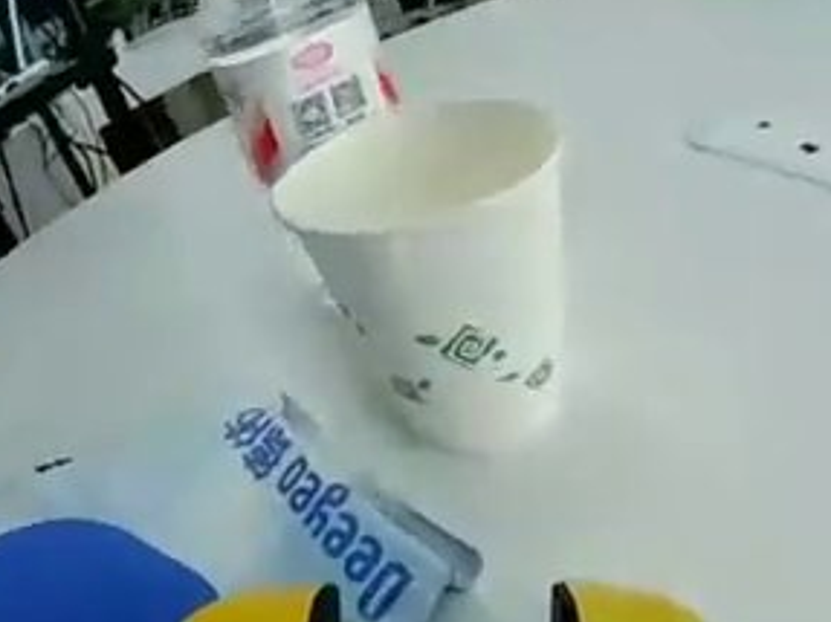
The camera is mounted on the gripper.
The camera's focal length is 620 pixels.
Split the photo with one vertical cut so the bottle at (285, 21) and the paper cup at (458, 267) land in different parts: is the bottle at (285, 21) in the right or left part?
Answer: Left
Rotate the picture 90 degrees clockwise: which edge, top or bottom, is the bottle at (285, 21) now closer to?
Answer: Top
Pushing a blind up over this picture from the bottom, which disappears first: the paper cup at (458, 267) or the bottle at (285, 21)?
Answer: The paper cup
